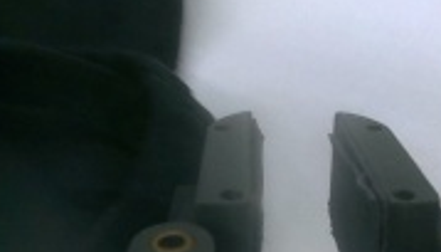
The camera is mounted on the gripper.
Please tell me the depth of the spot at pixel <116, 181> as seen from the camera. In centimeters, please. approx. 15.0 centimeters
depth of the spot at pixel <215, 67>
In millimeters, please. approx. 188 millimeters
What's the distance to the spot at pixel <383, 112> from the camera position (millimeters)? approx. 174 millimeters
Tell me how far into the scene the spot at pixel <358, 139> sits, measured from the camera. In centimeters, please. approx. 9.0 centimeters
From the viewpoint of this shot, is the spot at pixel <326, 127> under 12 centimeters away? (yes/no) no
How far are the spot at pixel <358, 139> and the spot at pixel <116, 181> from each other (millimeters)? approx. 80 millimeters
